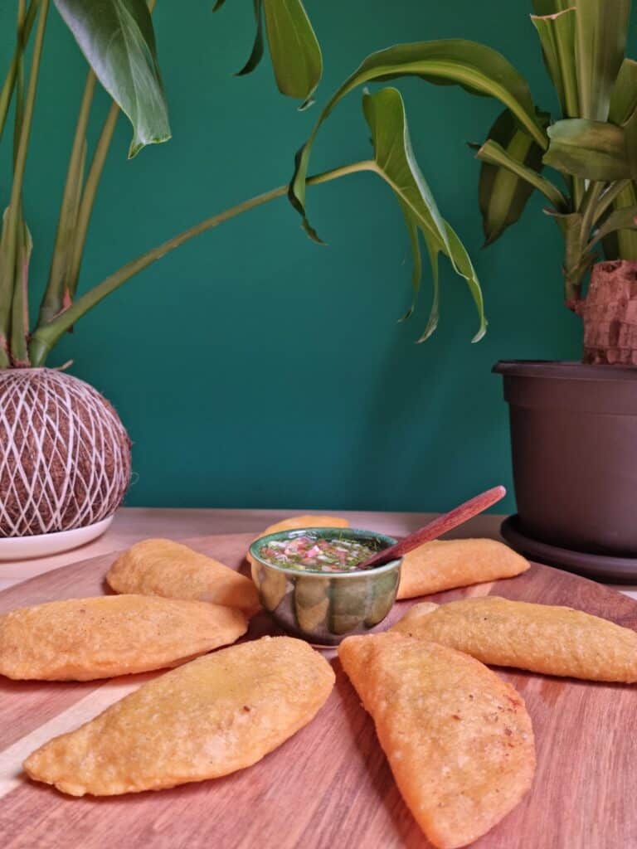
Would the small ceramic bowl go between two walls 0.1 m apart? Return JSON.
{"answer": true}
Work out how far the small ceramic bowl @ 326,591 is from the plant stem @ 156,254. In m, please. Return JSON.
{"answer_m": 0.275}
